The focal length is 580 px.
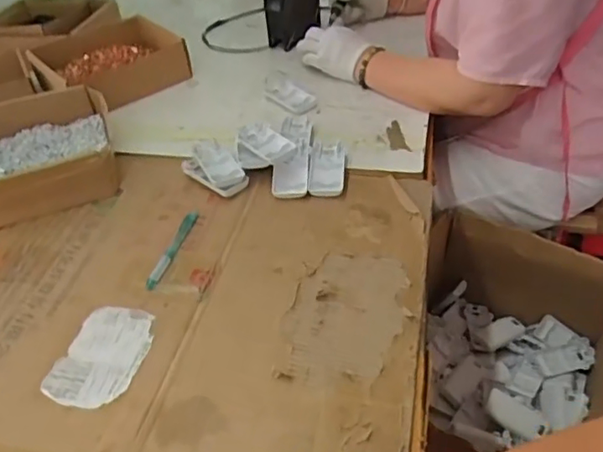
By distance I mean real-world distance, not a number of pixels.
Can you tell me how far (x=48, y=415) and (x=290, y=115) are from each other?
51.3cm

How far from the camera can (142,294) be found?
63.2 cm

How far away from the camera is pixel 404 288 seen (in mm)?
622

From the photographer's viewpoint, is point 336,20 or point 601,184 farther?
point 336,20

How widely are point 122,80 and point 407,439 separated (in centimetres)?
72.4

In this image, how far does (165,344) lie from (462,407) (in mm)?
475

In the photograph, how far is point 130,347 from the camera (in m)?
0.577

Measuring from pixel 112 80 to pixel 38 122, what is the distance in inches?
5.86

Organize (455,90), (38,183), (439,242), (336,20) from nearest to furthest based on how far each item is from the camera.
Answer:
1. (38,183)
2. (455,90)
3. (439,242)
4. (336,20)

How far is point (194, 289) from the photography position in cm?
63.3

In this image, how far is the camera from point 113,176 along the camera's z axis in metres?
0.755

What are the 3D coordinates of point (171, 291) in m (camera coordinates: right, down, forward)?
(-0.141, 0.071, 0.634)

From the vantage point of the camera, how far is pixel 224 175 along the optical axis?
73.8cm

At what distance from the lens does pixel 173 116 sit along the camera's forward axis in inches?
34.31

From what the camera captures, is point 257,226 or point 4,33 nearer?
point 257,226

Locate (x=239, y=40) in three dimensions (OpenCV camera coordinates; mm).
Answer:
(-110, -328, 1036)

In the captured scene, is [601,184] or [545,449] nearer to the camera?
[545,449]

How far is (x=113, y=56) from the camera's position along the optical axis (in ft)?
3.155

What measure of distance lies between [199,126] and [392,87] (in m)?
0.290

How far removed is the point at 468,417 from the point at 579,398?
6.03 inches

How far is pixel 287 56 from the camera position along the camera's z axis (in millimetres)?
982

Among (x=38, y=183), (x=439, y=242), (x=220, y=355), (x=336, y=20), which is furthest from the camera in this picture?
(x=336, y=20)

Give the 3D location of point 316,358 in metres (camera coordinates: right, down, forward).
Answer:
(0.015, 0.128, 0.559)
